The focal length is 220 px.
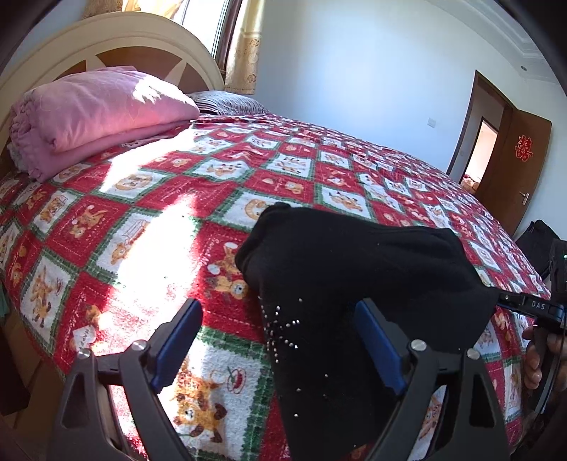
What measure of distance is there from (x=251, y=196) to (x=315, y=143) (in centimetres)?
46.6

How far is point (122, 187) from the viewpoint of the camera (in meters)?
0.231

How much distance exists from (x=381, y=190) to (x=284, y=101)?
2.079 meters

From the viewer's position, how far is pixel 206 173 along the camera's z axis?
29.5 cm

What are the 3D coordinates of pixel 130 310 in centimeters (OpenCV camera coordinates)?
(-10.9, 5.1, 12.9)

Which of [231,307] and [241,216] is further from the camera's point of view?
[241,216]

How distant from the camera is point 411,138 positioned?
1866 millimetres

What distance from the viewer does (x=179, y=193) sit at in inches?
9.46

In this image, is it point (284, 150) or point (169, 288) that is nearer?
point (169, 288)

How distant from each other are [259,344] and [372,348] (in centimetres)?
7.5

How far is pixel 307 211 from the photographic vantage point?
15.6cm

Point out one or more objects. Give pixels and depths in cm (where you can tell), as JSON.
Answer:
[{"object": "bedspread", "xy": [177, 220], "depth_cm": 20.1}, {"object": "pink blanket", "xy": [89, 117]}, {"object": "black pants", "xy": [354, 284], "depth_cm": 12.4}]

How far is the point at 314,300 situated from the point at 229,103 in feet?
3.887

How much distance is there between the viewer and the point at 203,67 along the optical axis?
3.259 feet

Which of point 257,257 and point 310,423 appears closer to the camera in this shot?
point 310,423

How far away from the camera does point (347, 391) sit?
0.089 metres

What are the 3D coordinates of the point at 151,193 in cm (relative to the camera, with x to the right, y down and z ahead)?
(-15.4, -6.0, 23.1)

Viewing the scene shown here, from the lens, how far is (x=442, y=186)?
30.07 inches
